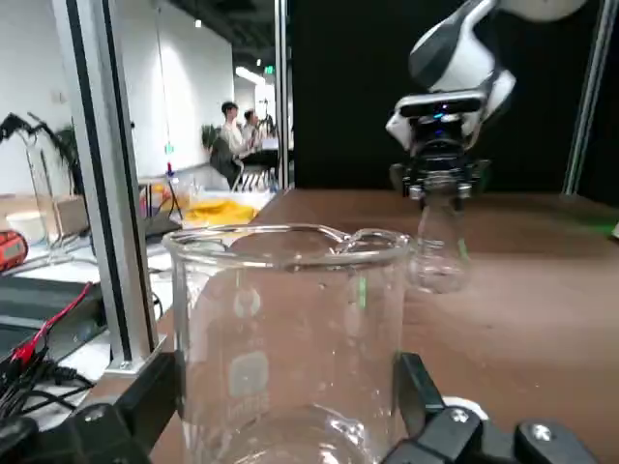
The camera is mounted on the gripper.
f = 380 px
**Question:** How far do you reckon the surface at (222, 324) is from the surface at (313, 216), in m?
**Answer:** 1.019 m

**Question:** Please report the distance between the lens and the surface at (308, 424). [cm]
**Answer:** 14.0 cm

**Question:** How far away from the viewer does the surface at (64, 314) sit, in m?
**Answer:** 0.450 m

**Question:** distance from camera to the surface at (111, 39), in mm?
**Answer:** 359 mm

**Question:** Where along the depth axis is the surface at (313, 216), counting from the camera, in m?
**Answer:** 1.143 m

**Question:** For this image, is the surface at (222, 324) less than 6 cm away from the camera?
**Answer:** no

